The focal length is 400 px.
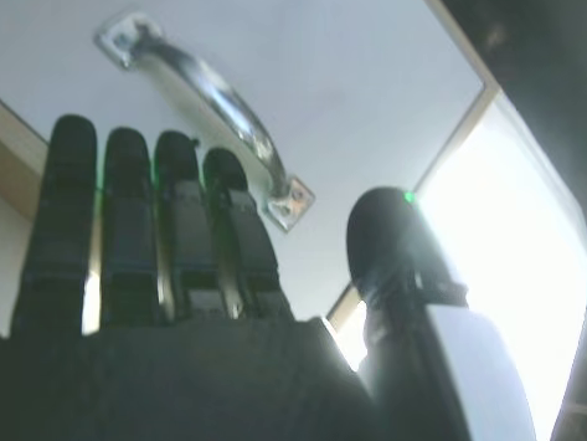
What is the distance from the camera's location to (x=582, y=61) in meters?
0.725

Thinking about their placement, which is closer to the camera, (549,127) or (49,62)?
(49,62)

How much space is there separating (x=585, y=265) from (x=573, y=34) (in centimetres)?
40.0

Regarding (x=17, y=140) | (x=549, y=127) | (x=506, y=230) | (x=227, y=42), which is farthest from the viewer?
(x=549, y=127)

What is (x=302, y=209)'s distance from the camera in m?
0.233

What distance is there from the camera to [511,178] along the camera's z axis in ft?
2.056

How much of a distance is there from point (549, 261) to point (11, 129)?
71.9 centimetres

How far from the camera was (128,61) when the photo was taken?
19.2 cm

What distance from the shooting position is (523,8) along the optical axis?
73.2cm

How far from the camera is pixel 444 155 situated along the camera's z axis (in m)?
0.300

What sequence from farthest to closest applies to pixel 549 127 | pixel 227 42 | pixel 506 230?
pixel 549 127
pixel 506 230
pixel 227 42

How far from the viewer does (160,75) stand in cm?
19.5

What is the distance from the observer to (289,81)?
244 millimetres

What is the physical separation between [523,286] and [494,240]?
0.089 meters

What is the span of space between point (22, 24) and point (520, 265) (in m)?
0.644

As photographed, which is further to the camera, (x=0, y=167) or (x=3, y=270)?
(x=3, y=270)

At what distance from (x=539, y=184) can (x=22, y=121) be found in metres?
0.719

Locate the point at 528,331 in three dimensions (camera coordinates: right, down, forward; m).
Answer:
(0.349, 0.163, 0.574)

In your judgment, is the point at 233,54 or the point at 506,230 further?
the point at 506,230

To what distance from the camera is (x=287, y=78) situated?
243mm

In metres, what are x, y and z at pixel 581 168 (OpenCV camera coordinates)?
(0.591, -0.107, 0.828)

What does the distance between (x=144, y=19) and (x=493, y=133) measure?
22.40 inches

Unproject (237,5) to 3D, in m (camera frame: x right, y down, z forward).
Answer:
(-0.031, -0.120, 0.234)
